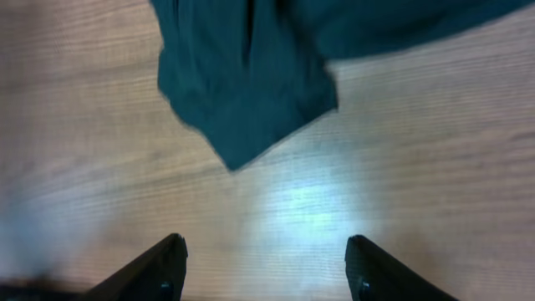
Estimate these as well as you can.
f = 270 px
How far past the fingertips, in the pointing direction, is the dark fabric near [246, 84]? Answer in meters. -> 0.157 m
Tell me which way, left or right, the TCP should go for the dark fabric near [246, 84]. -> left
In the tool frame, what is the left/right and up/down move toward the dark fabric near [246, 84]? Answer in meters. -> left 0.017 m and up 0.026 m
